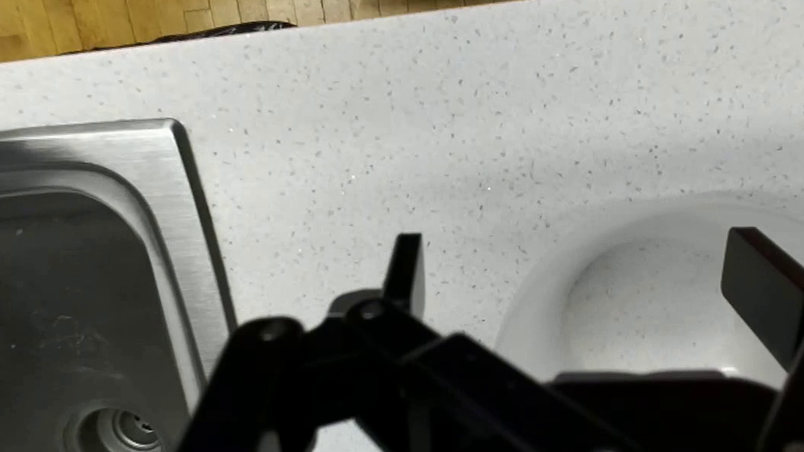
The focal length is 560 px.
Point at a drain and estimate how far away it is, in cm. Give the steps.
Location: (112, 441)
Endpoints: (63, 439), (160, 439)
Size in the image = 160 - 63 = 97 px
Physical size ~ 6.6 cm
Depth = focal length * physical size / size in the image = 560 * 6.6 / 97 = 38.1 cm
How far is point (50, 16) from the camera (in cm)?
119.5
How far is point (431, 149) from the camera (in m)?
0.330
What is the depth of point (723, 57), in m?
0.309
